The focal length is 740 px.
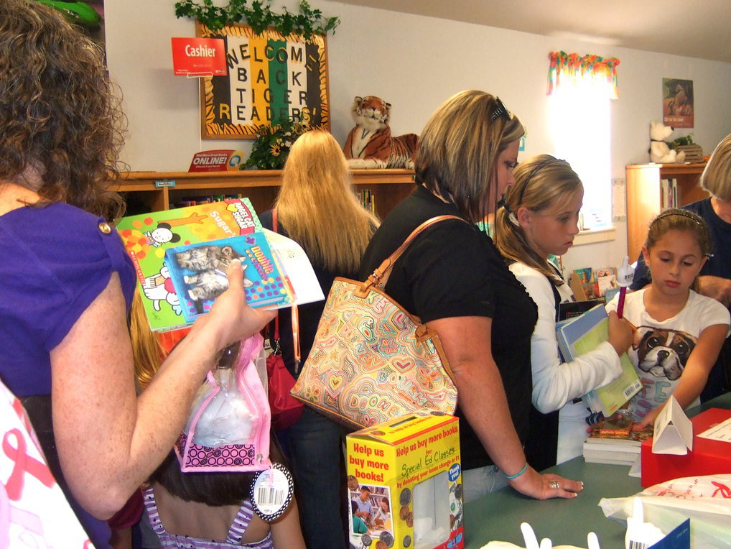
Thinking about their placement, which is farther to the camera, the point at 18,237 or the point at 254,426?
the point at 254,426

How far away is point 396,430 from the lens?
111 cm

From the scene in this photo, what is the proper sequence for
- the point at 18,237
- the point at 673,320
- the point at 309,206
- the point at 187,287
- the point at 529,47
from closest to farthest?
the point at 18,237 → the point at 187,287 → the point at 673,320 → the point at 309,206 → the point at 529,47

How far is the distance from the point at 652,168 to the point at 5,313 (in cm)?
574

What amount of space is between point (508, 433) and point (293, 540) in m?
0.53

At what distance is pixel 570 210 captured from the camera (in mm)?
1875

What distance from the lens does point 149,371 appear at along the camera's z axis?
5.53ft

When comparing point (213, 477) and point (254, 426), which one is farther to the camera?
point (213, 477)

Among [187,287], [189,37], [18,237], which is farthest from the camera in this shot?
[189,37]

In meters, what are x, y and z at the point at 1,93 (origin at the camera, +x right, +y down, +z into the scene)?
(-0.41, -0.21, 0.85)

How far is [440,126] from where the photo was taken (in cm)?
155

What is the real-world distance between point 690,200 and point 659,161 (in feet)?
1.52

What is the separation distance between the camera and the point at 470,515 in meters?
1.38

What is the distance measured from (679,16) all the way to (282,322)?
14.4 feet

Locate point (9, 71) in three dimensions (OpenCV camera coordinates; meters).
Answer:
(-0.41, -0.23, 0.85)

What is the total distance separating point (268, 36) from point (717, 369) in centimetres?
257

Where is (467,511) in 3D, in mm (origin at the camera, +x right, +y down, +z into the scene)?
(195, 449, 1403)

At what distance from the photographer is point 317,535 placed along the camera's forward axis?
95.9 inches

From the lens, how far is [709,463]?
138cm

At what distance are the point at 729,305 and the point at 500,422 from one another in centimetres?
118

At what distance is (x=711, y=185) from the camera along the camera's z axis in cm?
255

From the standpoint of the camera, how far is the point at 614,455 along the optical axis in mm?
1605

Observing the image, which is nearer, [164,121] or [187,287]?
[187,287]
